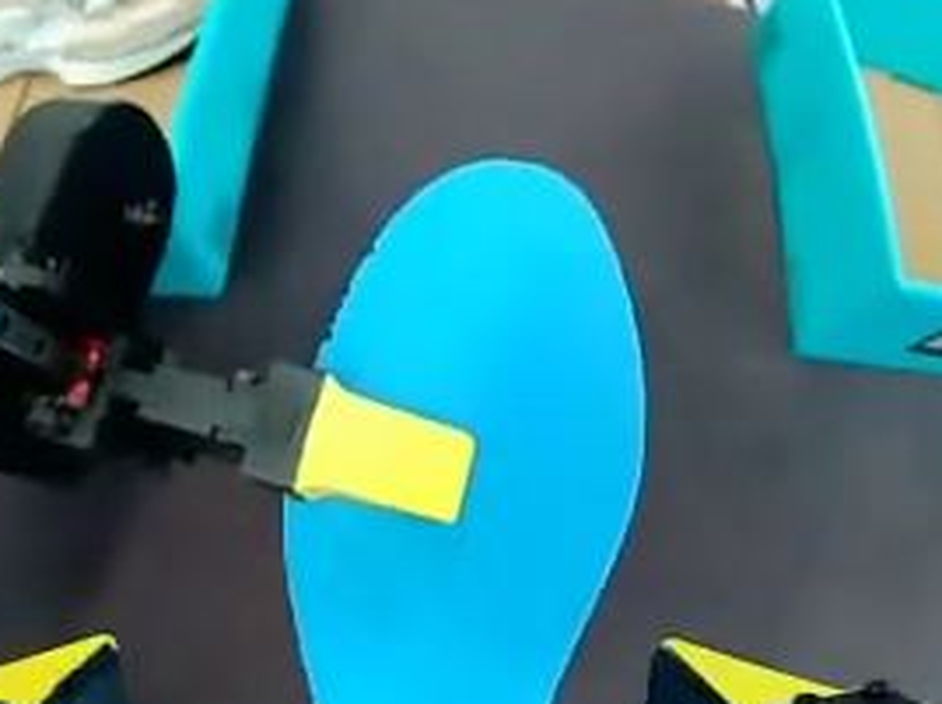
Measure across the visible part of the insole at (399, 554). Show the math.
Real size ≈ 8.0 cm
Edges: (284, 527), (598, 602)
Size in the image = √((598 - 284)² + (602 - 527)²) = 323 px
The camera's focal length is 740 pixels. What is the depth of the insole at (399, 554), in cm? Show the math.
Depth = focal length · real size / size in the image = 740 · 8.0 / 323 = 18.3 cm
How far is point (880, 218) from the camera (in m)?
0.36
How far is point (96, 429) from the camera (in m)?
0.17
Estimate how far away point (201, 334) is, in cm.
49.1
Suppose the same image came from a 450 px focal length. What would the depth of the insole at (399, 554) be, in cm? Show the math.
Depth = focal length · real size / size in the image = 450 · 8.0 / 323 = 11.1 cm
